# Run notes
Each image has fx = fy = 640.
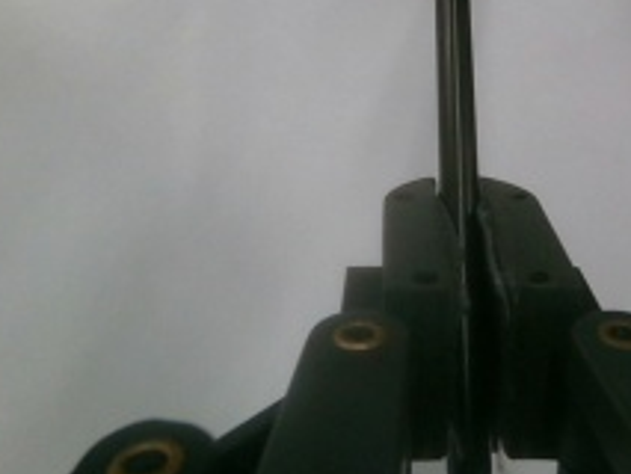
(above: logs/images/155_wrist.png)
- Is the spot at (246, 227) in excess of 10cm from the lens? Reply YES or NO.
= YES
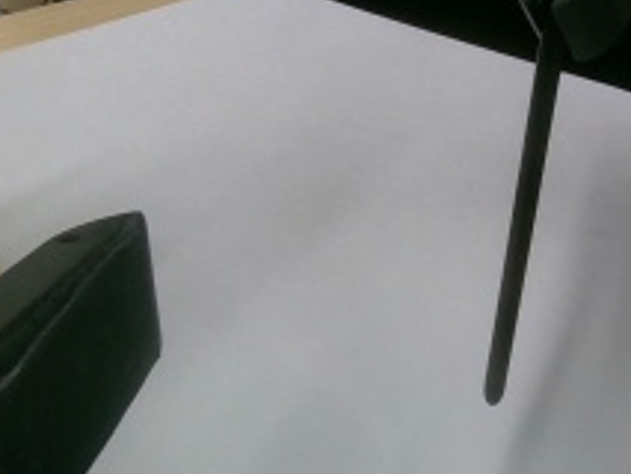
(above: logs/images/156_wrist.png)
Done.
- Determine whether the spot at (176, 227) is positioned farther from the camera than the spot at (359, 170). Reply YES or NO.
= NO
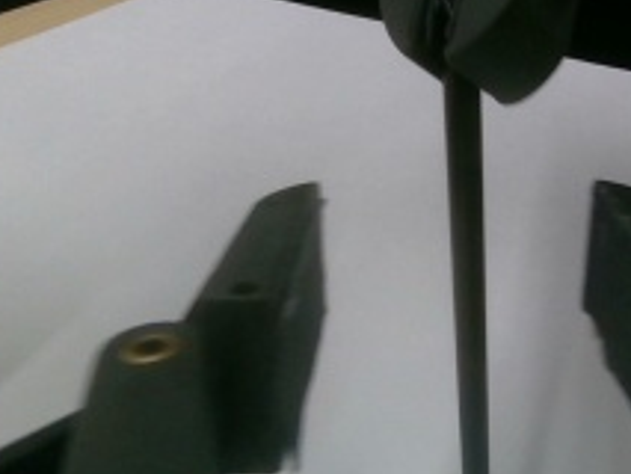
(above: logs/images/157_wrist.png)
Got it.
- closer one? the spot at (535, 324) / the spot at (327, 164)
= spot at (535, 324)
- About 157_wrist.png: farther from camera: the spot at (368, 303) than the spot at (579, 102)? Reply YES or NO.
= NO
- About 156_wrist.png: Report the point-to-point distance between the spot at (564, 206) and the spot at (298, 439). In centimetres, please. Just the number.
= 20.8
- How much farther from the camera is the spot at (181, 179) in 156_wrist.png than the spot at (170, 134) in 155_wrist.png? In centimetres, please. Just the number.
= 14.8
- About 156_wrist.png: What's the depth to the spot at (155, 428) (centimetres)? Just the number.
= 21.9
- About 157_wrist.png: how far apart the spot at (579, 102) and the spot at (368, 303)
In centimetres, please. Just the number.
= 23.9
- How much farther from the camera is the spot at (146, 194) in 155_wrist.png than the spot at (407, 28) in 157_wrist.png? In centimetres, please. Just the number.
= 8.5
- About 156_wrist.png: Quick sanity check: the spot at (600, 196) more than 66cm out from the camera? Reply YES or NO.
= NO
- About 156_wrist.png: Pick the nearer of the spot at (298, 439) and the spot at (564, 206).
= spot at (298, 439)
